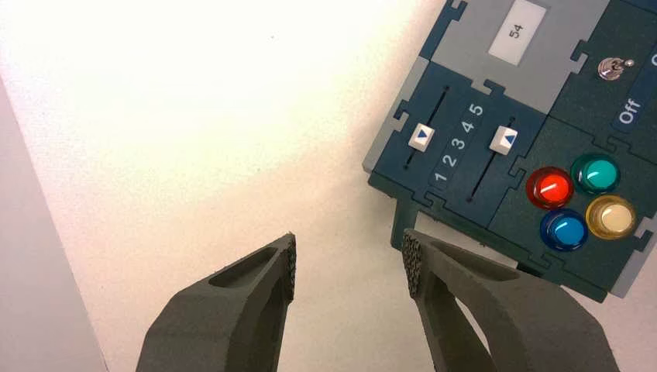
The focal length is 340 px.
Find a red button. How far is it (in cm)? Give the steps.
Position in the image: (548, 182)
Opposite edges: (550, 167), (550, 208)
Size in the image = 208 - 167 = 41 px
True size ≈ 3.1 cm
Depth = focal length * true size / size in the image = 340 * 3.1 / 41 = 25.7 cm
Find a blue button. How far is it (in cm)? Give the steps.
Position in the image: (564, 232)
Opposite edges: (564, 209), (564, 250)
Size in the image = 250 - 209 = 41 px
True size ≈ 3.0 cm
Depth = focal length * true size / size in the image = 340 * 3.0 / 41 = 24.9 cm
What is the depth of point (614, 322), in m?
0.322
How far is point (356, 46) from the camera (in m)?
0.359
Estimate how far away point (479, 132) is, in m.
0.258
